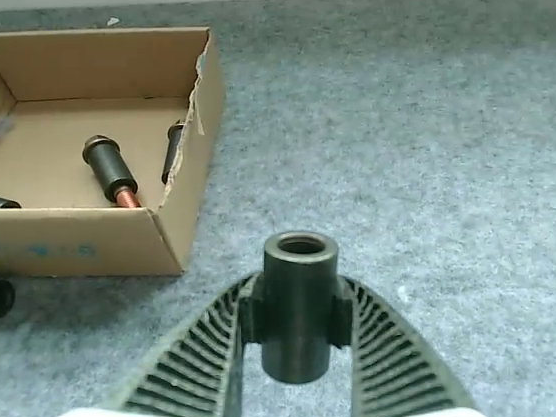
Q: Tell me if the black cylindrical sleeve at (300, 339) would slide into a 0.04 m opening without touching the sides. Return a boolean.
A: True
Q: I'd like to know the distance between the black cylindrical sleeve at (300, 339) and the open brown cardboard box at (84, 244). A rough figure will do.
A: About 0.15 m.
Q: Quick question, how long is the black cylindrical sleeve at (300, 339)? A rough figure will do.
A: Best guess, 0.04 m.
